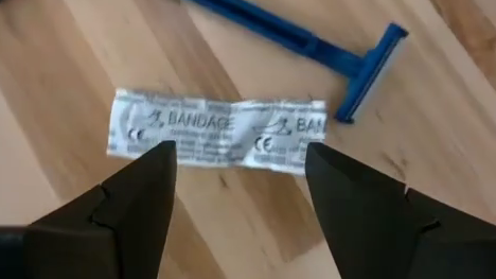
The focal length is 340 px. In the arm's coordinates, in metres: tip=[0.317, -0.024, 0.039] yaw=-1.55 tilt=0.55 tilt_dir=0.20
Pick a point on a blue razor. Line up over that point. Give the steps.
Blue razor: pixel (273, 32)
Going straight down, the gripper lands at: (245, 164)
Offset right in the image ≈ 0.013 m
Offset up in the image ≈ 0.052 m
Image right, in the arm's axes = (cos(yaw), sin(yaw)) = (cos(-1.55), sin(-1.55)) = (0.021, -1.000)
Image up, in the arm's axes = (-sin(yaw), cos(yaw)) = (1.000, 0.021)
Move = offset right × image right + offset up × image up = 0.013 × (0.021, -1.000) + 0.052 × (1.000, 0.021) = (0.052, -0.012) m
Goal = tip + move = (0.317, -0.024) + (0.052, -0.012) = (0.369, -0.036) m
Length of the move = √(0.052² + (-0.012)²) = 0.053 m
Lined up already (within 0.02 m)? 0.053 ≥ 0.02, so no
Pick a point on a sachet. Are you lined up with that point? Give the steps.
Sachet: pixel (219, 132)
Going straight down, the gripper lands at: (245, 164)
Offset right in the image ≈ -0.011 m
Offset up in the image ≈ 0.013 m
Image right, in the arm's axes = (cos(yaw), sin(yaw)) = (cos(-1.55), sin(-1.55)) = (0.021, -1.000)
Image up, in the arm's axes = (-sin(yaw), cos(yaw)) = (1.000, 0.021)
Move = offset right × image right + offset up × image up = -0.011 × (0.021, -1.000) + 0.013 × (1.000, 0.021) = (0.013, 0.011) m
Goal = tip + move = (0.317, -0.024) + (0.013, 0.011) = (0.330, -0.013) m
Length of the move = √(0.013² + 0.011²) = 0.017 m
Lined up (within 0.02 m)? 0.017 < 0.02, so yes
